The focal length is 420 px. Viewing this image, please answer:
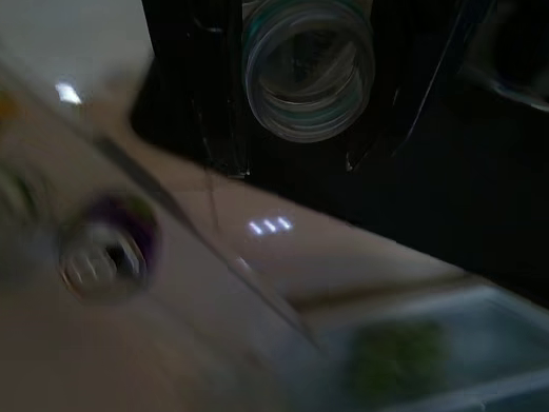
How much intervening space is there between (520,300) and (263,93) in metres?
0.81

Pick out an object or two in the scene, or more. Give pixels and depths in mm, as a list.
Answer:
- green-ringed cap (309, 61): 83 mm

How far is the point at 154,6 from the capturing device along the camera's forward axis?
0.07 meters

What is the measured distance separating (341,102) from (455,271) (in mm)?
863

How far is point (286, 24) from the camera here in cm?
8.0

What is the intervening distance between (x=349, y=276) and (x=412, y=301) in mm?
125

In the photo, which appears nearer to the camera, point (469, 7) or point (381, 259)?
point (469, 7)

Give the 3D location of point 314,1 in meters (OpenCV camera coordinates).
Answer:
(0.007, -0.037, 0.076)

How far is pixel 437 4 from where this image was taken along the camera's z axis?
66 millimetres

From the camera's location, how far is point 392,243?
82.3cm

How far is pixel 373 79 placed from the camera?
0.269 feet

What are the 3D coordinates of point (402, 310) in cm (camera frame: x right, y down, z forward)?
(23.6, 19.4, 77.5)

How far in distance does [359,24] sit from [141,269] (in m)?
0.22

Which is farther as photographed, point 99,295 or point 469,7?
point 99,295

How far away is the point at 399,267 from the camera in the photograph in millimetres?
837

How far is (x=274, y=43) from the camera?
0.267 ft

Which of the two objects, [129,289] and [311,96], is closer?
[311,96]

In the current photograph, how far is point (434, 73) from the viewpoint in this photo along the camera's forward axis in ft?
0.24
